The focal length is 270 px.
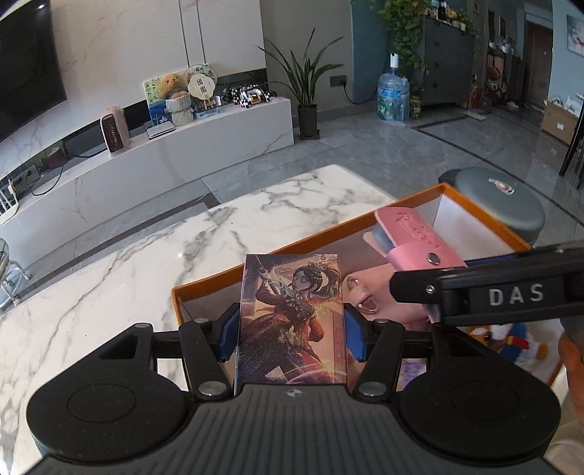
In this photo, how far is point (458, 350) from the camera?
78mm

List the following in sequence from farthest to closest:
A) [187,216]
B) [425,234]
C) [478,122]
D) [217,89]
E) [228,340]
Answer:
[478,122] → [217,89] → [187,216] → [425,234] → [228,340]

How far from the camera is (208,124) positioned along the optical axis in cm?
126.4

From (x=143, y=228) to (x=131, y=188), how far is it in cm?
25.9

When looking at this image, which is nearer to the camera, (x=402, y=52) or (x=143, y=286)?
(x=143, y=286)

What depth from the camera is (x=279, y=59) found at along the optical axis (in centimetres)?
141.7

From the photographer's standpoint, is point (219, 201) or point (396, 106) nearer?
point (219, 201)

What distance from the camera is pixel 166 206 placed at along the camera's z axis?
124.2 centimetres

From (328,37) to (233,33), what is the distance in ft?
2.387

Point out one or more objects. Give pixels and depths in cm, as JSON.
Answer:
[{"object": "white marble-patterned table", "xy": [146, 263], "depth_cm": 37.1}, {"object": "small pink clasp pouch", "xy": [360, 296], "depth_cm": 20.6}]

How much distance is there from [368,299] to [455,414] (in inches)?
6.31

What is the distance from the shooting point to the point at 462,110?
7.687ft

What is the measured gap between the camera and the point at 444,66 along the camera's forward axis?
1.861 meters

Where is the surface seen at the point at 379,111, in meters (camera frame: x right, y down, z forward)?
(0.693, -1.066, 1.936)

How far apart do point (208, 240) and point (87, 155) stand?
4.507 ft

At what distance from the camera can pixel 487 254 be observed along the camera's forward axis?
0.237 m

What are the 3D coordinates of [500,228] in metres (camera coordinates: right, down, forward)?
(0.205, -0.016, 0.212)

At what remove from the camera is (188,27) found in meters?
1.070
